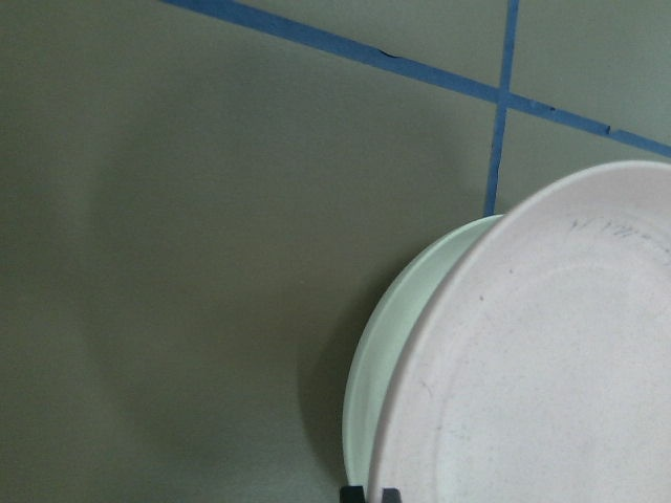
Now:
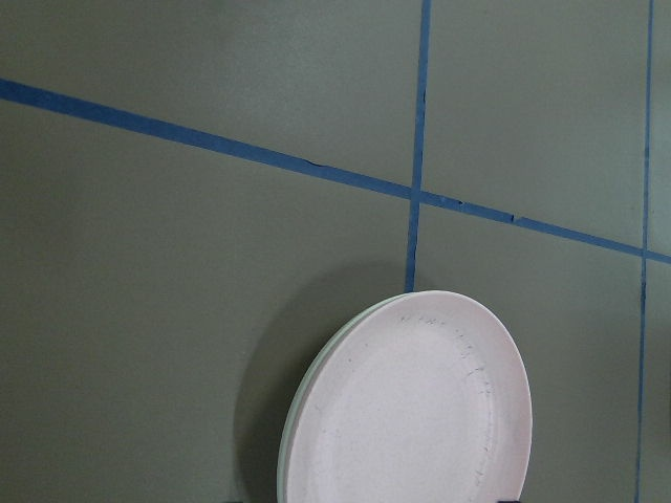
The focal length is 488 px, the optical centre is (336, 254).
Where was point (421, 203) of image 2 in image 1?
[509, 108]
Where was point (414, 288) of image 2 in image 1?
[495, 211]
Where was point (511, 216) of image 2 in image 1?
[606, 127]
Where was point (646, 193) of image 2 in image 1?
out of view
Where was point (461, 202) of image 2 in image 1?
[553, 109]
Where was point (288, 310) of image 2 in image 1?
[354, 234]
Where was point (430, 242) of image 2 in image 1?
[515, 157]
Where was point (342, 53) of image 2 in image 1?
out of view
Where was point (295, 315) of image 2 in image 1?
[361, 240]
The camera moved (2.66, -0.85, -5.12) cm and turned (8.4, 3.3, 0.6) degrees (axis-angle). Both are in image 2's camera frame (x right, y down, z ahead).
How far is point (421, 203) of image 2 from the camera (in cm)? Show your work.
Same point in image 1: (509, 108)
Lens distortion: small
Without the rotation = (509, 108) rotated by (-8.4, -3.3, -0.6) degrees = (472, 184)
Shift in x = 472 - 421 = 51 px
Pixels from centre = 472 - 336 = 136 px
Depth = (focal length · move right - pixels from centre · move ahead) / shift = (488 · 2.66 - 136 · (-5.12)) / 51 = (1298.08 - (-696.32)) / 51 = 1994.4 / 51 = 39.1 cm
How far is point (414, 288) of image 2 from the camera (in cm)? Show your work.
Same point in image 1: (495, 211)
Lens distortion: small
Without the rotation = (495, 211) rotated by (-8.4, -3.3, -0.6) degrees = (464, 281)
Shift in x = 464 - 414 = 50 px
Pixels from centre = 464 - 336 = 128 px
Depth = (focal length · move right - pixels from centre · move ahead) / shift = (488 · 2.66 - 128 · (-5.12)) / 50 = (1298.08 - (-655.36)) / 50 = 1953.44 / 50 = 39.1 cm
